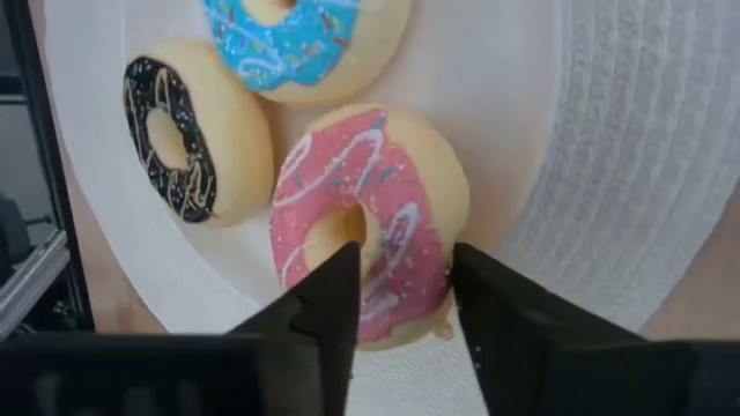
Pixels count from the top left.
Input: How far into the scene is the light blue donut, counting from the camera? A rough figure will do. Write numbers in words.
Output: Twelve centimetres.
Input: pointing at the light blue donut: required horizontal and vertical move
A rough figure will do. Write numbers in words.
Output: Three centimetres to the left / six centimetres up.
